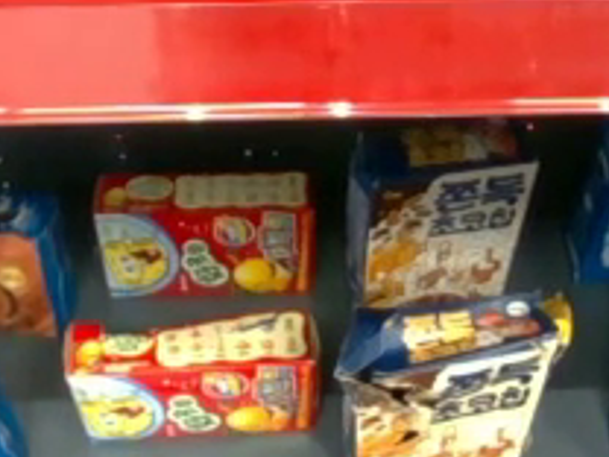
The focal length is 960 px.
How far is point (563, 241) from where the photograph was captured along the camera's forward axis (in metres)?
0.753

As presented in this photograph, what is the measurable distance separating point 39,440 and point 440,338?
29.0 cm

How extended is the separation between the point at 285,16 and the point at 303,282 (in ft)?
1.389

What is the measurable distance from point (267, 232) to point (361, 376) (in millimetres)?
197

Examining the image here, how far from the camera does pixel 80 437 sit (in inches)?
24.91

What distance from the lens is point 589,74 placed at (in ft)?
1.017

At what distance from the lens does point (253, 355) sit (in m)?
0.590

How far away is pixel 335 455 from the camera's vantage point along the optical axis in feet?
2.065

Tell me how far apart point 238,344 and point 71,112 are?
30.9 centimetres

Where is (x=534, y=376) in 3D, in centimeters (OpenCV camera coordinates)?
(12.9, 8.3, 53.1)

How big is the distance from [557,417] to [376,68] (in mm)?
421

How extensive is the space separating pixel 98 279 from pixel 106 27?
17.36 inches

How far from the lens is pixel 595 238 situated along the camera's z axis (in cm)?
70.8

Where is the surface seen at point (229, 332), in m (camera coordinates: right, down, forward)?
(-0.048, 0.066, 0.602)

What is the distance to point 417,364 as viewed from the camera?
1.666 ft

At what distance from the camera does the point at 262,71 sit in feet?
1.003

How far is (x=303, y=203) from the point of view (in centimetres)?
65.9

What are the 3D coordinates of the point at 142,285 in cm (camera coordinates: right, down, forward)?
(-12.2, 4.3, 70.5)

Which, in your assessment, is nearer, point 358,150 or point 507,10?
point 507,10
